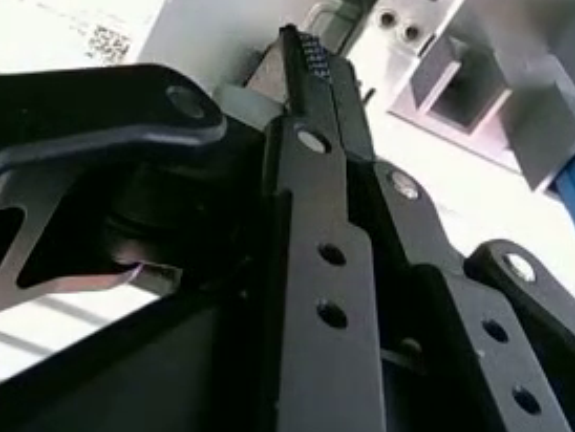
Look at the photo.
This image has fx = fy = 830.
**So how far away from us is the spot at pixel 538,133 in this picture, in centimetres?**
The camera is 39.2 cm from the spot at pixel 538,133.

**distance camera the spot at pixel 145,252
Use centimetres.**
10.9 cm from the camera.

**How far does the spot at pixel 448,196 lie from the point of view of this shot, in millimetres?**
Somewhere near 437 mm.

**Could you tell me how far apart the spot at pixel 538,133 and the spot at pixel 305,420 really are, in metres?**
Around 0.346 m, point to point.

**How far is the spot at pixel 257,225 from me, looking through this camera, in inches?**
I'd estimate 4.1 in.

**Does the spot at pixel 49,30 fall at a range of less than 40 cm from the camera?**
Yep

